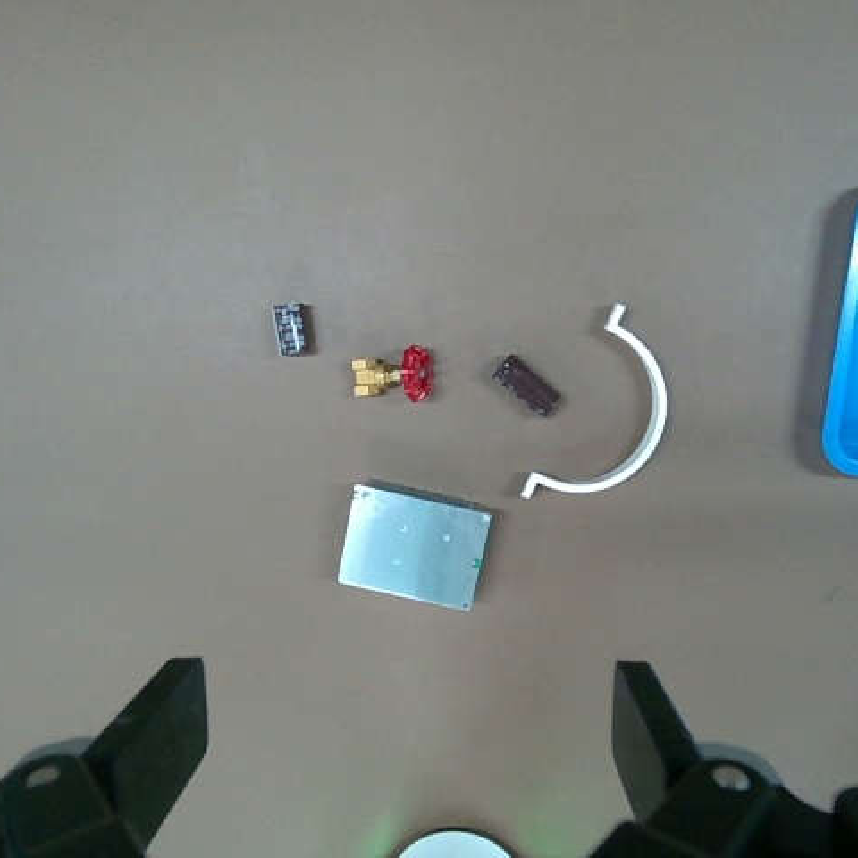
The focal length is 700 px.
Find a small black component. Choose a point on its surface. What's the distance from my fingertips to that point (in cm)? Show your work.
Where the fingertips would meet: at (409, 698), depth ≈ 16.4 cm
Small black component: at (515, 376), depth ≈ 64.2 cm
Forward = object depth - fingertip depth = 64.2 - 16.4 = 47.8 cm
Right of the fingertips ≈ 6.9 cm
Down from the fingertips ≈ -11.8 cm
Straight-line distance = √(forward² + right² + down²) = √(47.8² + 6.9² + (-11.8)²) = 49.7 cm
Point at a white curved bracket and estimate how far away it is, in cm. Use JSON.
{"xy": [658, 410], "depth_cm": 63.9}
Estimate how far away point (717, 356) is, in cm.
64.9
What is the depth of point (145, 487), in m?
0.70
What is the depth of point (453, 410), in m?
0.67
